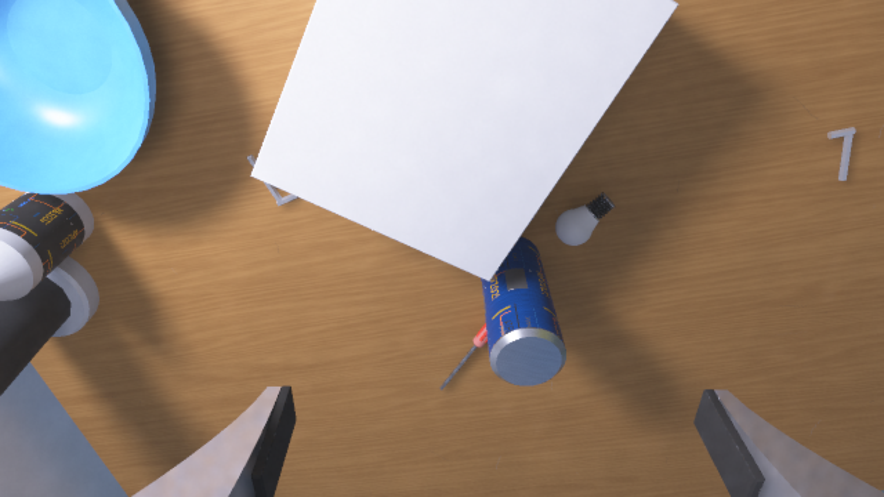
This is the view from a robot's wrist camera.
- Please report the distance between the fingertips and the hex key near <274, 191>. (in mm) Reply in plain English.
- The distance separating the hex key near <274, 191> from the fingertips is 367mm.
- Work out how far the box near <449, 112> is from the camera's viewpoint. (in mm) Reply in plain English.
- Looking through the camera, the box is about 338mm away.
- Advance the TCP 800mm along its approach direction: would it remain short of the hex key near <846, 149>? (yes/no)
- no
